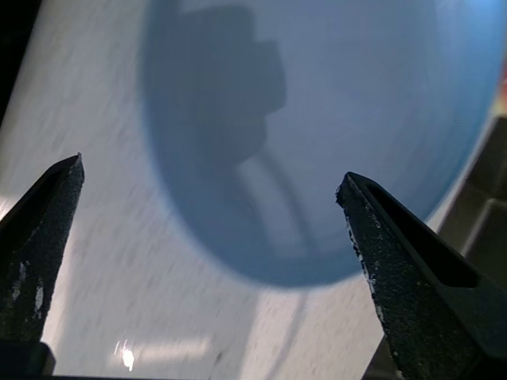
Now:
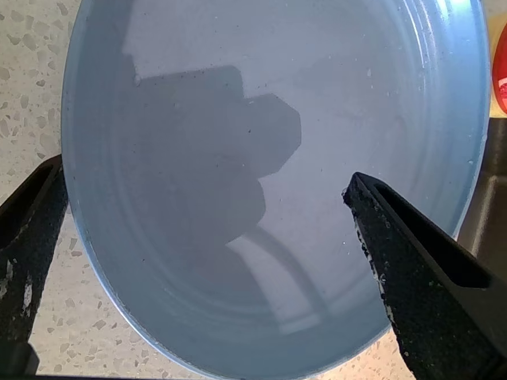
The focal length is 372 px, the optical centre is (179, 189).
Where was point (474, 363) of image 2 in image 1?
on the gripper
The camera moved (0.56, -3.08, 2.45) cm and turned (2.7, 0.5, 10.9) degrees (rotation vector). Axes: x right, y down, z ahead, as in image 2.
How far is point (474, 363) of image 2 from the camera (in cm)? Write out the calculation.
Match in image 1: it moves with the camera, so can't triangulate
Estimated depth ≈ 7.0 cm
